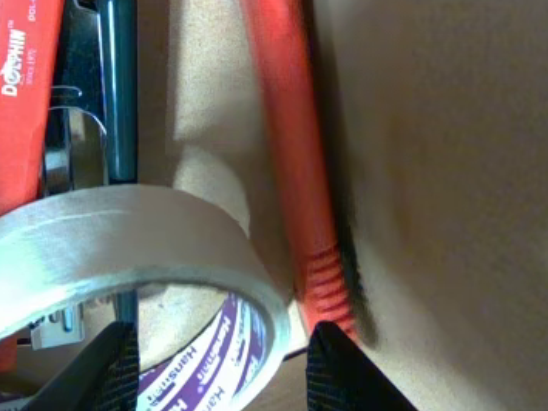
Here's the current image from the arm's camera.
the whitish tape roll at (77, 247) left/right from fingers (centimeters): left: 2.4
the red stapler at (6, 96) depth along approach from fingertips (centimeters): 2.2
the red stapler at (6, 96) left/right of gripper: left
